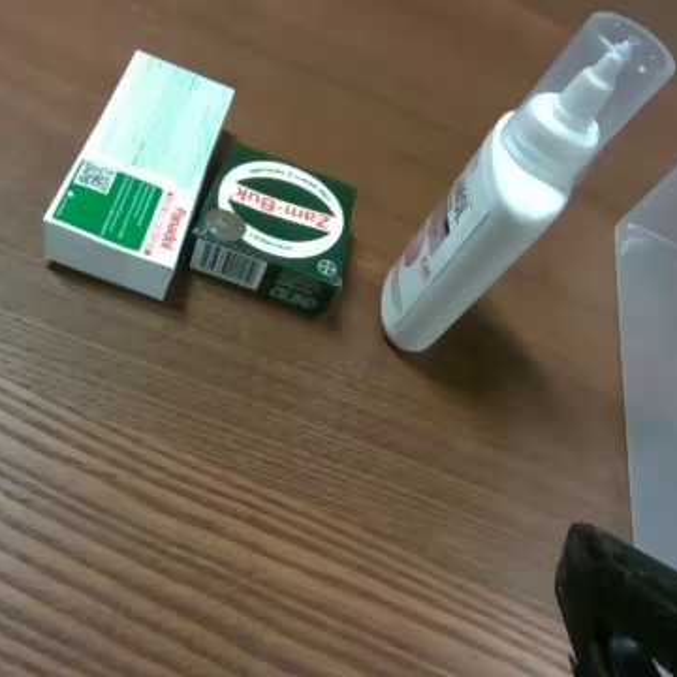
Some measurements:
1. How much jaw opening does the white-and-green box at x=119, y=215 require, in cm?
approximately 4.8 centimetres
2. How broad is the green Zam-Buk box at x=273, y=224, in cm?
approximately 6.3 centimetres
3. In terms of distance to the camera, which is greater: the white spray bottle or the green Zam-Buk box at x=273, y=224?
the green Zam-Buk box
